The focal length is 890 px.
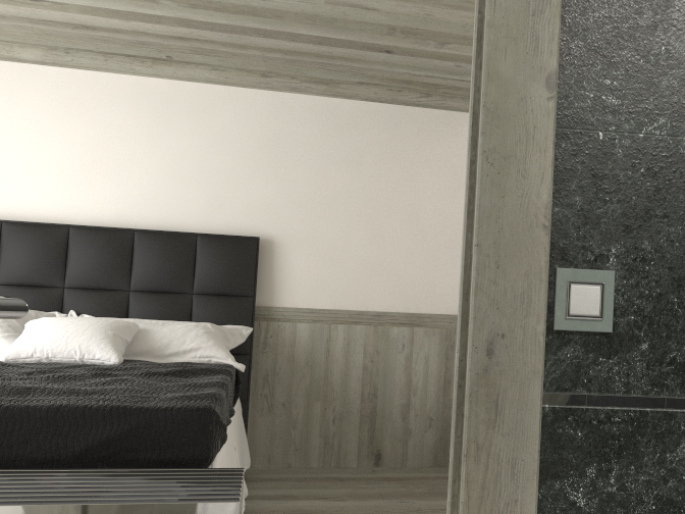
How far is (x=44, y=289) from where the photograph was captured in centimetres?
640

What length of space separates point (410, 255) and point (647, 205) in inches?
194

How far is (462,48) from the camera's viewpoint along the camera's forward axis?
17.8ft

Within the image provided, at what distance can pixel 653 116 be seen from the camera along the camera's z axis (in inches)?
70.6

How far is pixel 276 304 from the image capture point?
6636mm

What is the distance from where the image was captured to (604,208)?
5.89 ft

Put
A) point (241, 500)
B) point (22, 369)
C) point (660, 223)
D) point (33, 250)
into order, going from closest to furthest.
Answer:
point (660, 223) → point (241, 500) → point (22, 369) → point (33, 250)

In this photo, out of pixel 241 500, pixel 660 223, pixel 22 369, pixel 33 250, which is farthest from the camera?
pixel 33 250

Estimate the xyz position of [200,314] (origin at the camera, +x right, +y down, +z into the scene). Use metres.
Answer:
(-0.94, 0.39, 6.44)

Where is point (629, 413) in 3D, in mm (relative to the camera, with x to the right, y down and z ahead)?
(586, 326, 1771)

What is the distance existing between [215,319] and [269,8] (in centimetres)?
230

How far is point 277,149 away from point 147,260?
3.86ft

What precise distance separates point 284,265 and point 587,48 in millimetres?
4947

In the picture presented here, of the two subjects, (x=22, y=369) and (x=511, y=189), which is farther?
(x=22, y=369)

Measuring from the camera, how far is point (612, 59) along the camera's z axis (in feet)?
5.93

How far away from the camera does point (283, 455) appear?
21.6 feet

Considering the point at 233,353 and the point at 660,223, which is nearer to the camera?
the point at 660,223

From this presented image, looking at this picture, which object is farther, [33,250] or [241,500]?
[33,250]

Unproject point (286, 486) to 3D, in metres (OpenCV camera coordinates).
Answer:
(-0.34, 1.48, 5.95)

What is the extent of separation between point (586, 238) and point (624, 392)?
1.08 feet

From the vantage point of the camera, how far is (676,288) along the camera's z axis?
177 cm

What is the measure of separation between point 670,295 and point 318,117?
5.12 m

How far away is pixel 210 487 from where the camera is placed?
3.28 meters
